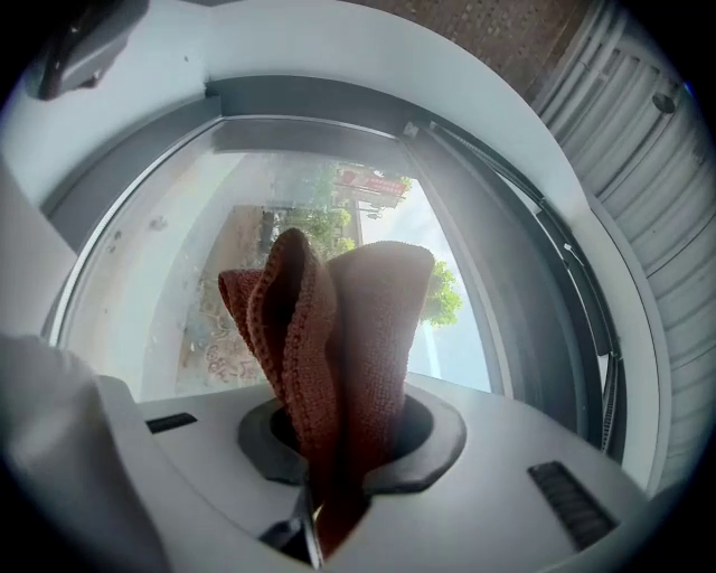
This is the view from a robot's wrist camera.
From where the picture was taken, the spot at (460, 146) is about 299 mm away.
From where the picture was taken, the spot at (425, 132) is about 345 mm away.
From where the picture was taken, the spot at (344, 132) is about 430 mm away.
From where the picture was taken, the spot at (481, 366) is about 173 mm away.
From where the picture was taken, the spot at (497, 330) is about 173 mm away.
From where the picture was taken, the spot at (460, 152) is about 292 mm away.
